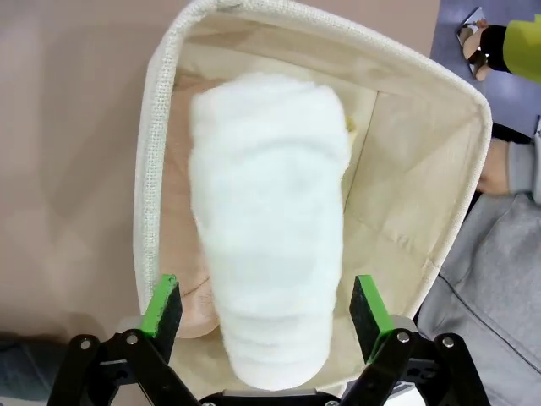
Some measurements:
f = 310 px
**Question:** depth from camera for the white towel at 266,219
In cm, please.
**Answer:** 14 cm

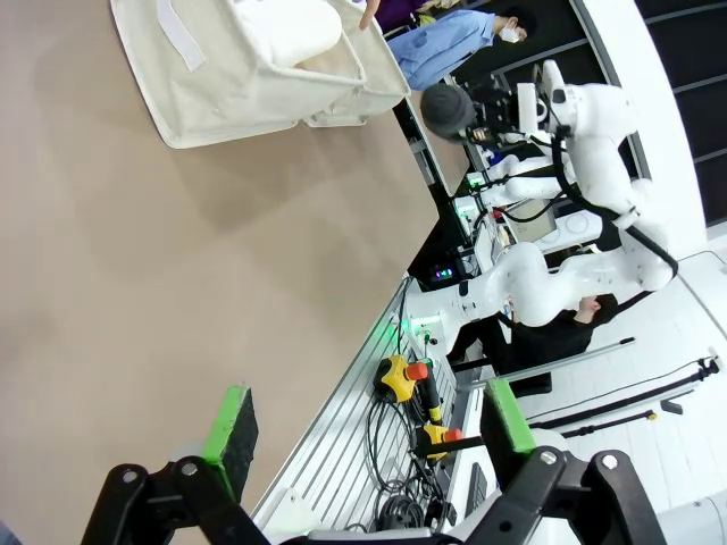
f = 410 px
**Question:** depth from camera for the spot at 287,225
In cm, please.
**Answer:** 51 cm

